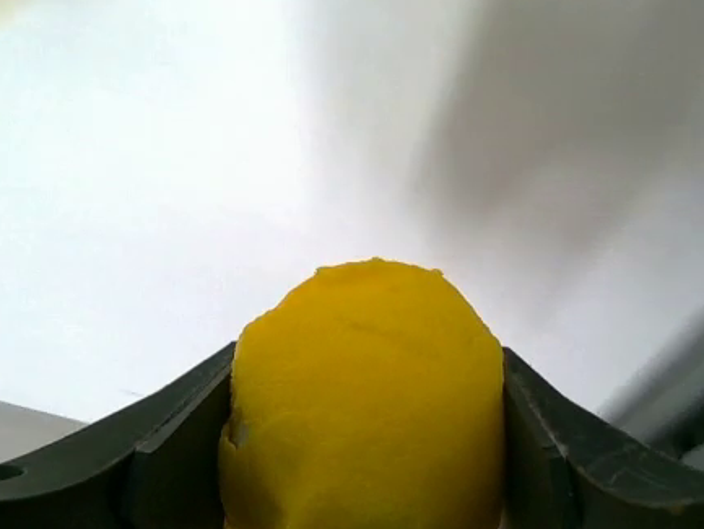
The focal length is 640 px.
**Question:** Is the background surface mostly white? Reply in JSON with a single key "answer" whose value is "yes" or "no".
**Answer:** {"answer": "yes"}

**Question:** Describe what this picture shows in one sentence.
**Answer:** A dark gripper holds a rounded yellow object in front of a pale, mostly white surface with soft grey shadows.

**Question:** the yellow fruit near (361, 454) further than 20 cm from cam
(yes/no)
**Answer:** No.

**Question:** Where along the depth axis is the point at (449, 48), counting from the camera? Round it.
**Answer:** It's roughly 16 cm from the lens.

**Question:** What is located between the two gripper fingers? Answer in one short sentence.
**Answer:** A rounded yellow object is between the two dark gripper fingers.

